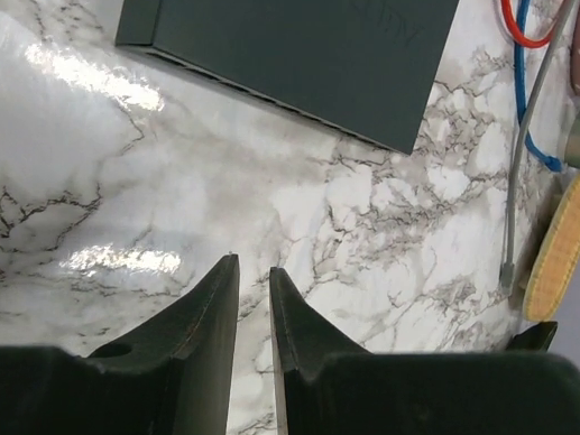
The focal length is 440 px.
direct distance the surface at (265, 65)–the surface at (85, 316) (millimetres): 111
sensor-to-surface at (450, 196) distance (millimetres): 350
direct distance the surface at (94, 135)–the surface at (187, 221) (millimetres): 52
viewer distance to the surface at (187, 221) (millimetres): 178
